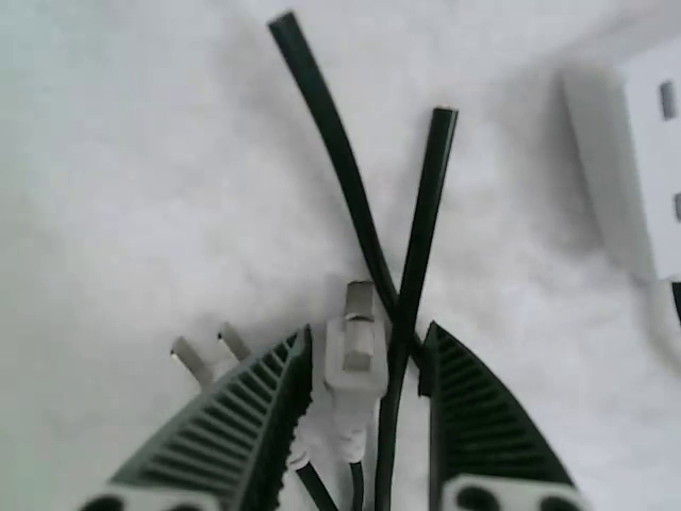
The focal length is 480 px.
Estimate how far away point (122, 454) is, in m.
0.143
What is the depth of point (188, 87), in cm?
9.9
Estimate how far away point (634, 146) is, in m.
0.087
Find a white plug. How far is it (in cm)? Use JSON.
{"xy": [623, 80], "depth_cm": 8.1}
